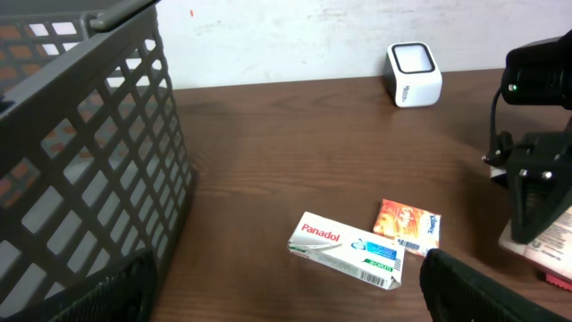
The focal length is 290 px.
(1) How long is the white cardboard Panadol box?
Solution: 12.5 cm
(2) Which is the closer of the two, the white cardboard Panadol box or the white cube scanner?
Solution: the white cardboard Panadol box
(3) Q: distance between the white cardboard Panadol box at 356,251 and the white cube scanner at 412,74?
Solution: 36.8 cm
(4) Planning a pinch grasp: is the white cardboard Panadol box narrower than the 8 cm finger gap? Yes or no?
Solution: yes
